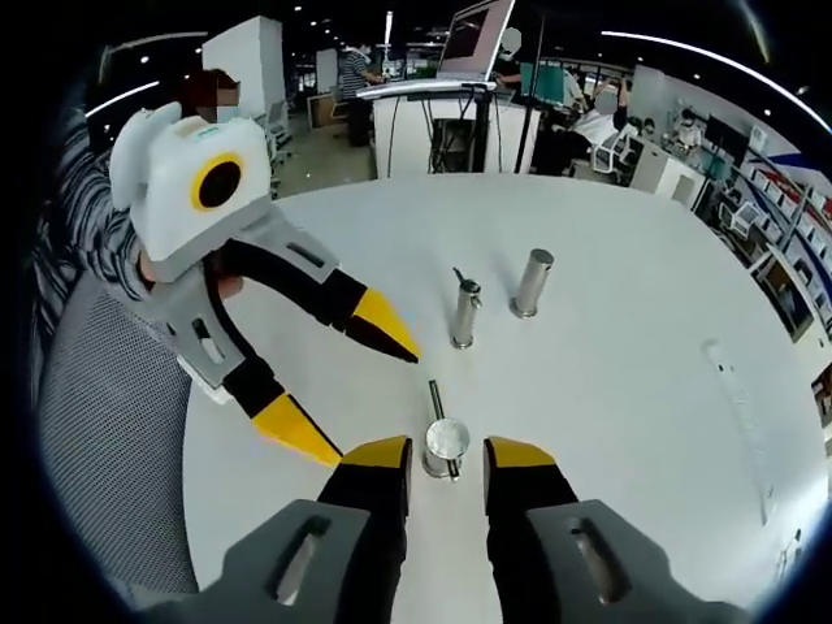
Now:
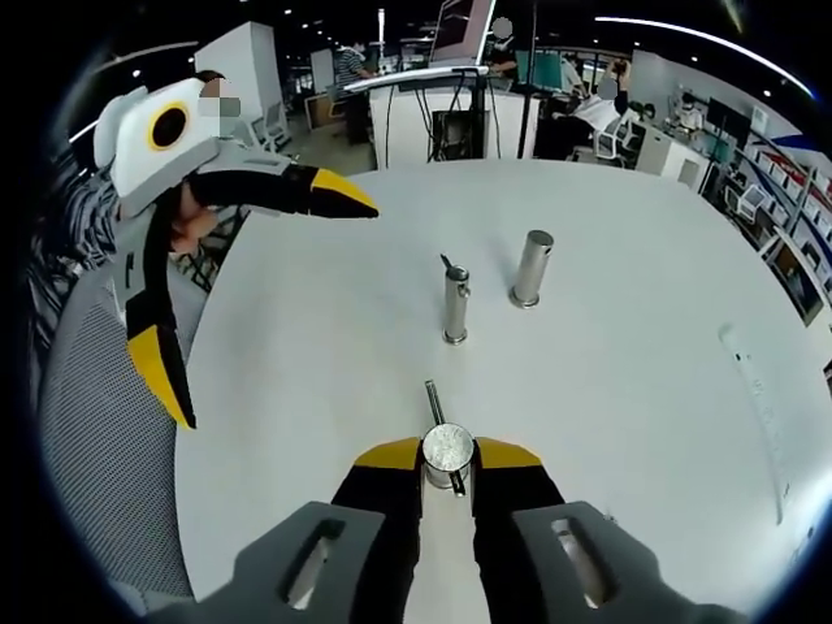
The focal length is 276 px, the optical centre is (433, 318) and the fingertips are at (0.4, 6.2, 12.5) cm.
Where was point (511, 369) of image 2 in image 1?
[511, 373]
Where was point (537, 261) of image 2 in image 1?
[538, 277]
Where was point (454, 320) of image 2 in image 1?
[462, 327]
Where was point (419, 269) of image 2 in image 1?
[426, 278]
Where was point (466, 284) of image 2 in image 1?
[477, 295]
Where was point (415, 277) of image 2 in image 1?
[424, 286]
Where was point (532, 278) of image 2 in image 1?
[532, 292]
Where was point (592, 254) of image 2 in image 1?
[588, 270]
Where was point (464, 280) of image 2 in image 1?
[476, 292]
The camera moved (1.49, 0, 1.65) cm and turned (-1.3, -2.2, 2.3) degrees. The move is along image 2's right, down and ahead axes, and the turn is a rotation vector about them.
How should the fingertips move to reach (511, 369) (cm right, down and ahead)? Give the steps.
Same point in image 1: (511, 373)
Lens distortion: too large to triangulate
Depth by eye ≈ 18.5 cm
Right of the camera ≈ 5.5 cm
Down from the camera ≈ 3.6 cm
Offset = (right, down, depth) - fingertips = (5.5, 3.6, 18.5) - (0.4, 6.2, 12.5) = (5.1, -2.6, 6.0) cm
Between the fingers? no
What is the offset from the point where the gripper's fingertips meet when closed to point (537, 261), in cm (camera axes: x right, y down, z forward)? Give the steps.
Same point in image 1: (538, 277)
Lens distortion: small
Without the rotation = (538, 277) rotated by (1.3, 2.2, -2.3) degrees = (549, 265)
Shift in x = 549 - 537 = 12 px
Pixels from centre = 549 - 433 = 116 px
Depth = (focal length * move right - pixels from centre * move ahead) / shift = (276 * 1.49 - 116 * 1.65) / 12 = (411.24 - 191.4) / 12 = 219.84 / 12 = 18.3 cm
Right of the camera ≈ 7.4 cm
Down from the camera ≈ -4.0 cm
Offset = (right, down, depth) - fingertips = (7.4, -4.0, 18.3) - (0.4, 6.2, 12.5) = (7.0, -10.2, 5.8) cm
Between the fingers? no
